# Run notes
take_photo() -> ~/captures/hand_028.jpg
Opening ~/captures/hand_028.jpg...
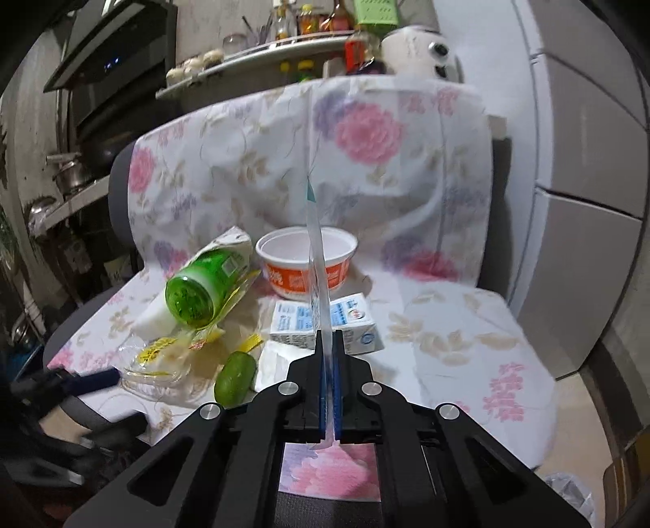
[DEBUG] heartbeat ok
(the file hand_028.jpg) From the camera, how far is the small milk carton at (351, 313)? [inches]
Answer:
10.5
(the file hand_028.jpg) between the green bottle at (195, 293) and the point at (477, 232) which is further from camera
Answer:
point at (477, 232)
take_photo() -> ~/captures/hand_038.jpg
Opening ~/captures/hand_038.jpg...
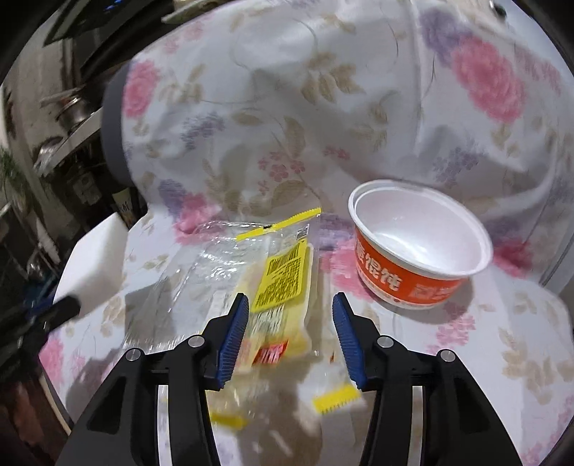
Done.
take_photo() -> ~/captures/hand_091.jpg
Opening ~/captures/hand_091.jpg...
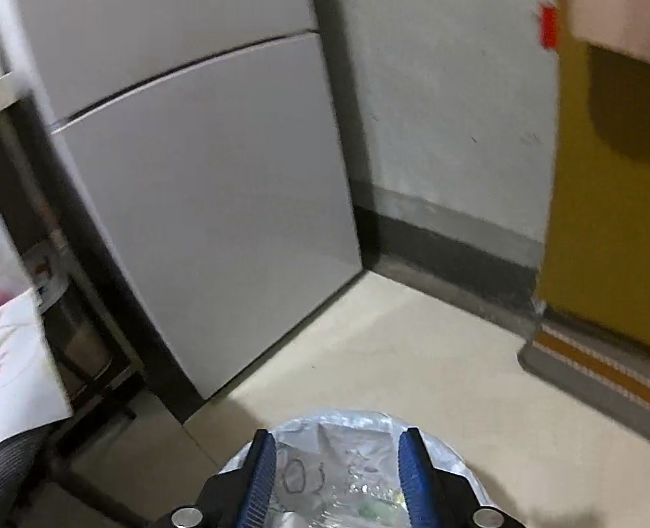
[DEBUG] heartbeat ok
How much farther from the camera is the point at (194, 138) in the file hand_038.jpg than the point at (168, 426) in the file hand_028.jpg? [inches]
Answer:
2.6
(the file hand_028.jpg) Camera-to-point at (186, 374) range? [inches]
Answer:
8.0
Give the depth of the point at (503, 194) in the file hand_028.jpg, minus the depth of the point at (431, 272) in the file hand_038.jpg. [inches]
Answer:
12.7
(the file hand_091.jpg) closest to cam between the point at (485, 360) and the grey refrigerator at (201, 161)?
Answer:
grey refrigerator at (201, 161)
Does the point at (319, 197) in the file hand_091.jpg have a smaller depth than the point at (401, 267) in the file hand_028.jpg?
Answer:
No.
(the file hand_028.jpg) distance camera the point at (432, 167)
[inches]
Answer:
13.3
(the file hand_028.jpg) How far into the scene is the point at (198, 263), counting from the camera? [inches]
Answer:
10.7
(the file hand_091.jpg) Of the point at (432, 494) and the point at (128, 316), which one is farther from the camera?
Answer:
point at (128, 316)
